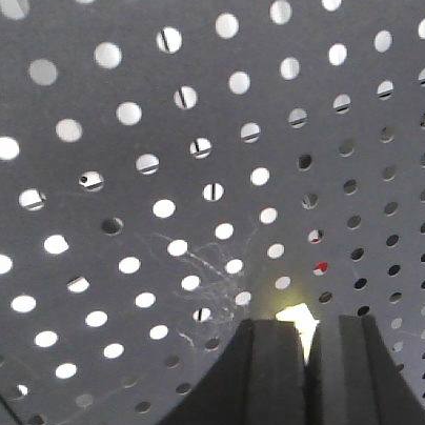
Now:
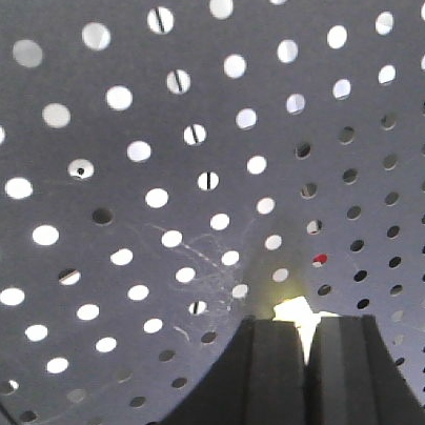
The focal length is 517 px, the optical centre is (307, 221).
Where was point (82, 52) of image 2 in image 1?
[94, 70]
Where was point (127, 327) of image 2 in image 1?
[134, 334]
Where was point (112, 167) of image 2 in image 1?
[121, 179]
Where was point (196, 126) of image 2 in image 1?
[202, 140]
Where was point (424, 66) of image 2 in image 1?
[421, 81]
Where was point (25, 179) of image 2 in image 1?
[39, 190]
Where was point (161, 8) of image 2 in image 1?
[169, 29]
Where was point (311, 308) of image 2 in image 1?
[313, 315]
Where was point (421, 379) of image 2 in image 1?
[420, 385]
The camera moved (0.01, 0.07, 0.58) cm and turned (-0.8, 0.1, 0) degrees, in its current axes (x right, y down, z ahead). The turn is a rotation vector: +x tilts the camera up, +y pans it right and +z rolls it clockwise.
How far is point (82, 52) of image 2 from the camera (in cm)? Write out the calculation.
Same point in image 1: (94, 70)
Lens distortion: small
Without the rotation = (94, 70) rotated by (0.8, -0.1, 0) degrees = (92, 62)
Shift in x = 92 - 82 = 10 px
Pixels from centre = 92 - 307 = -215 px
Depth = (focal length × move right - pixels from centre × move ahead) / shift = (517 × 0.01 - (-215) × 0.58) / 10 = (5.17 - (-124.7)) / 10 = 129.87 / 10 = 13.0 cm
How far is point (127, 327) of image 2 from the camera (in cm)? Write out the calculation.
Same point in image 1: (134, 334)
Lens distortion: small
Without the rotation = (134, 334) rotated by (0.8, -0.1, 0) degrees = (134, 327)
Shift in x = 134 - 127 = 7 px, too small to triangulate
Depth ≈ 17.7 cm
